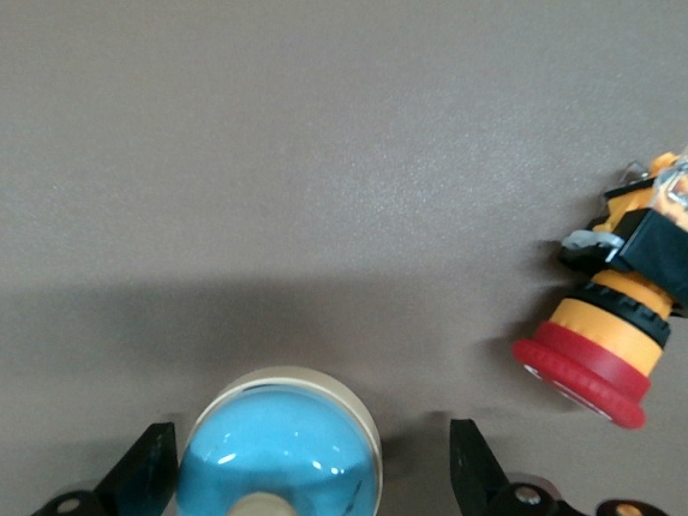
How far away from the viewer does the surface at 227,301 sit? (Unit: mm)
153 mm
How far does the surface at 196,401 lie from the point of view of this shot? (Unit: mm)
154 mm
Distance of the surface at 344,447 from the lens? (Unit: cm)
12.3 cm
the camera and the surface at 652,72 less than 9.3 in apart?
Yes
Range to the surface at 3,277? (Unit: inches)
6.2 in
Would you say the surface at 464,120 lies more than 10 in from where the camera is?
No
